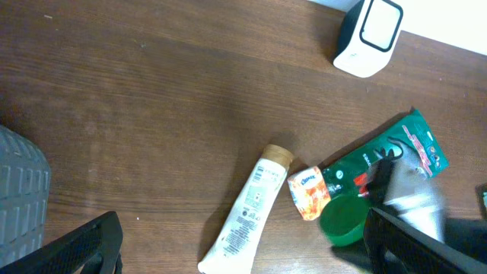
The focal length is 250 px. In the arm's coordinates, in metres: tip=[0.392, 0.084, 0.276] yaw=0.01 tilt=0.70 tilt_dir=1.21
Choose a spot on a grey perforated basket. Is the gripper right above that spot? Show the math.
Grey perforated basket: at (24, 167)
Going straight down, the gripper lands at: (185, 194)
Error right in the image ~ -0.153 m
Error up in the image ~ 0.030 m
Image right, in the arm's axes = (cos(yaw), sin(yaw)) = (cos(0.01), sin(0.01)) = (1.000, 0.010)
Image up, in the arm's axes = (-sin(yaw), cos(yaw)) = (-0.010, 1.000)
Move = error right * image right + error up * image up = -0.153 * (1.000, 0.010) + 0.030 * (-0.010, 1.000) = (-0.153, 0.028) m
Goal = tip + move = (0.392, 0.084) + (-0.153, 0.028) = (0.239, 0.112) m
Length of the move = sqrt((-0.153)**2 + 0.028**2) = 0.156 m
Lined up (within 0.02 m)? 0.156 >= 0.02, so no
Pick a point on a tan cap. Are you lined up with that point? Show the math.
Tan cap: at (276, 153)
Going straight down, the gripper lands at: (185, 194)
Error right in the image ~ 0.128 m
Error up in the image ~ 0.062 m
Image right, in the arm's axes = (cos(yaw), sin(yaw)) = (cos(0.01), sin(0.01)) = (1.000, 0.010)
Image up, in the arm's axes = (-sin(yaw), cos(yaw)) = (-0.010, 1.000)
Move = error right * image right + error up * image up = 0.128 * (1.000, 0.010) + 0.062 * (-0.010, 1.000) = (0.127, 0.063) m
Goal = tip + move = (0.392, 0.084) + (0.127, 0.063) = (0.519, 0.147) m
Length of the move = sqrt(0.127**2 + 0.063**2) = 0.142 m
Lined up (within 0.02 m)? 0.142 >= 0.02, so no
